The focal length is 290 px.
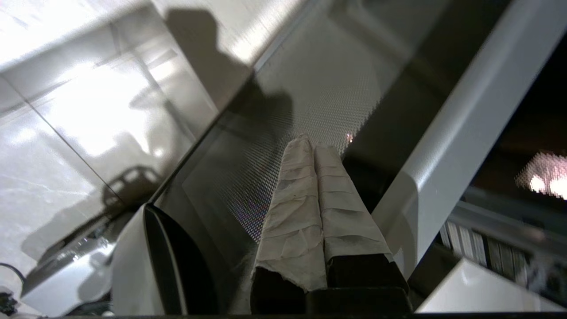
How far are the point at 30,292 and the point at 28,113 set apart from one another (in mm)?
568

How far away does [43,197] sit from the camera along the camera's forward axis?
3.426 feet

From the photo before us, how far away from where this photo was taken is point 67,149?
103.6cm

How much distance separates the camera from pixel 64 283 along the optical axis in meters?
0.892

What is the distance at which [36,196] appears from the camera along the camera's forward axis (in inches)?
40.73

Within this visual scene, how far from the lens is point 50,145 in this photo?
1.013 m

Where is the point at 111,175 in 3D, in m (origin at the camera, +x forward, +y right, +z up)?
(1.113, -0.663, -0.059)

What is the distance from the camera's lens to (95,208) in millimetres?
1121

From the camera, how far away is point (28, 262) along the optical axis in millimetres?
1066

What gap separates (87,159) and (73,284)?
0.431m

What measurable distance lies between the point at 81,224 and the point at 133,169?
0.934 ft

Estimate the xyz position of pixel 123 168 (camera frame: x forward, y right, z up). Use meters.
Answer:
(1.124, -0.623, -0.032)

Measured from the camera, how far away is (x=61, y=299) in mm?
900

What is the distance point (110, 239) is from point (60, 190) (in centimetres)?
34.4

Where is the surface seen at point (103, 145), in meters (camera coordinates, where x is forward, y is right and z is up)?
(1.074, -0.669, 0.053)

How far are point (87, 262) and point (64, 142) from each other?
1.422 ft

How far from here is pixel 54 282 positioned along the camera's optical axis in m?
0.879

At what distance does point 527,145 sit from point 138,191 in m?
1.208
